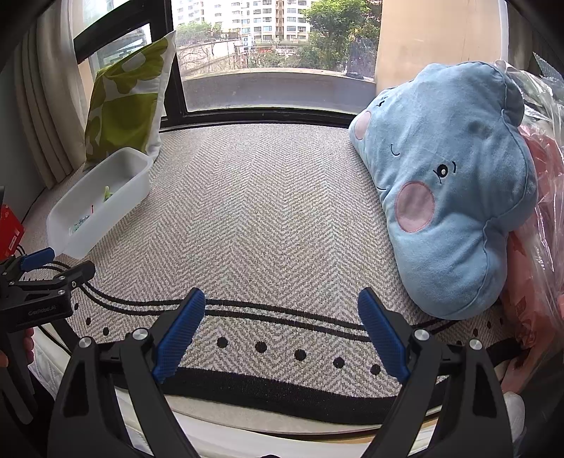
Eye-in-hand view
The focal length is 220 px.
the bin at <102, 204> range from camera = 28.2 centimeters
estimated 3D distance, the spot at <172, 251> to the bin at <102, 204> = 16.4 centimeters
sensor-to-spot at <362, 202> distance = 37.7 centimeters
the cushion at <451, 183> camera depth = 18.9 centimeters
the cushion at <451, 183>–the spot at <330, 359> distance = 25.3 centimeters
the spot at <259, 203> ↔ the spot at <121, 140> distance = 41.8 centimeters
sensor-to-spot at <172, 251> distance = 31.1 centimeters
